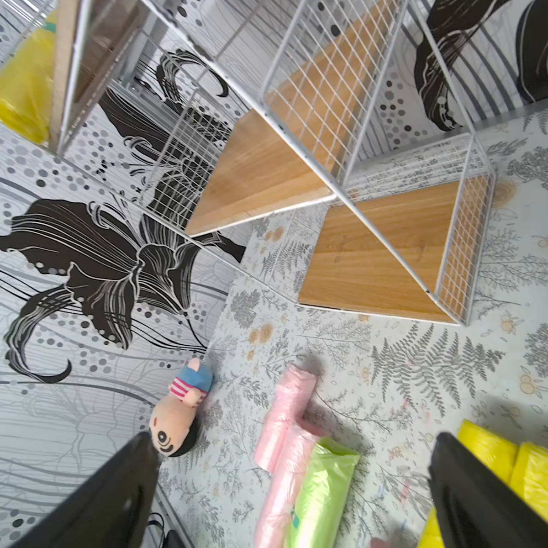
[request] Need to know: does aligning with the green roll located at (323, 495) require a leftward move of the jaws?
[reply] No.
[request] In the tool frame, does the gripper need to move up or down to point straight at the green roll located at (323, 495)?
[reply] Down.
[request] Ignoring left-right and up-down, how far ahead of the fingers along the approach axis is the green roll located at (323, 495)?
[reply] 145 millimeters.
